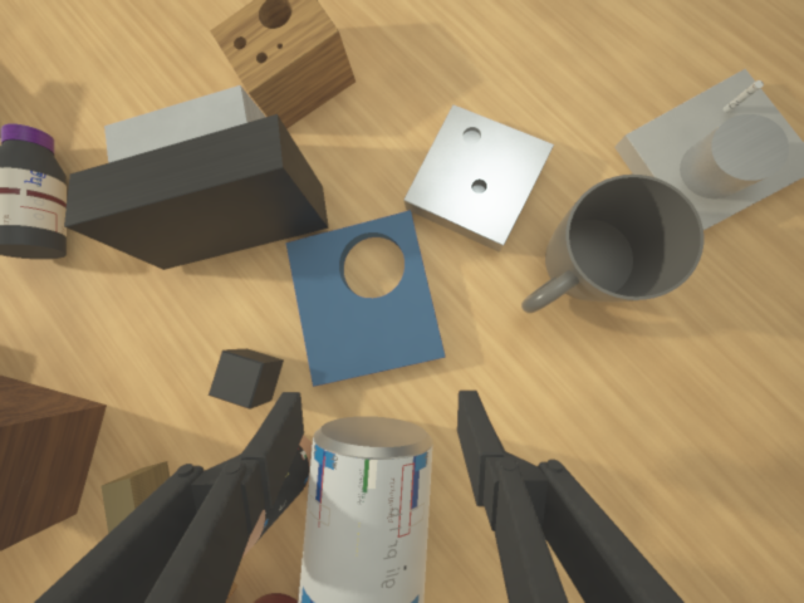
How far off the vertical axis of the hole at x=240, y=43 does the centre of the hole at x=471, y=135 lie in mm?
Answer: 174
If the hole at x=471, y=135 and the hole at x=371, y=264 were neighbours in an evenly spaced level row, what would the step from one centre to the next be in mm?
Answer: 117
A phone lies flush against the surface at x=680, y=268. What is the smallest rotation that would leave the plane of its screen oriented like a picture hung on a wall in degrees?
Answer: 2
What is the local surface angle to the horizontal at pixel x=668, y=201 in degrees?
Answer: 88
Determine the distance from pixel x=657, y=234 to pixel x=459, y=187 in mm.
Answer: 130
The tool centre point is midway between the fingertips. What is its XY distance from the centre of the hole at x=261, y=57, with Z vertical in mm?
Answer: 247
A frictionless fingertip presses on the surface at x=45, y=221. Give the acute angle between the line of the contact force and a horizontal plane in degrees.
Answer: 10
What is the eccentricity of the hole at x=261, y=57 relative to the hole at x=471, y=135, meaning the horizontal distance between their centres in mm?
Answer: 154
